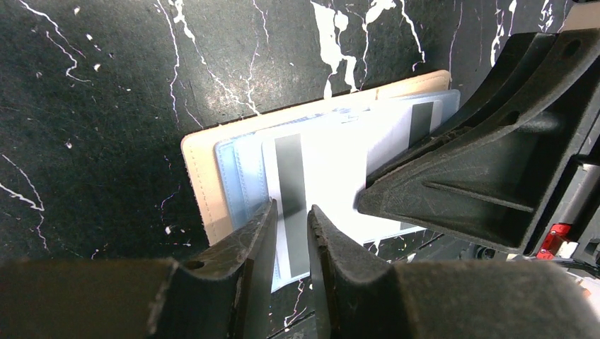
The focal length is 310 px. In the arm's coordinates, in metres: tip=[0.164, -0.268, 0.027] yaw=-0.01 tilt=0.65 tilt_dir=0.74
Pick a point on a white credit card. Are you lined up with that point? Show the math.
White credit card: at (332, 162)
Going straight down, the gripper lands at: (284, 204)
Gap right in the picture ~ 0.026 m
Gap up in the picture ~ 0.018 m
Picture right, in the arm's axes = (cos(yaw), sin(yaw)) = (cos(-0.01), sin(-0.01)) = (1.000, -0.010)
Picture up, in the arm's axes = (-sin(yaw), cos(yaw)) = (0.010, 1.000)
Move = gap right * picture right + gap up * picture up = 0.026 * (1.000, -0.010) + 0.018 * (0.010, 1.000) = (0.026, 0.018) m
Target = tip + move = (0.164, -0.268) + (0.026, 0.018) = (0.190, -0.250) m
Length of the move = sqrt(0.026**2 + 0.018**2) = 0.032 m
Lined up (within 0.02 m)? 0.032 >= 0.02, so no
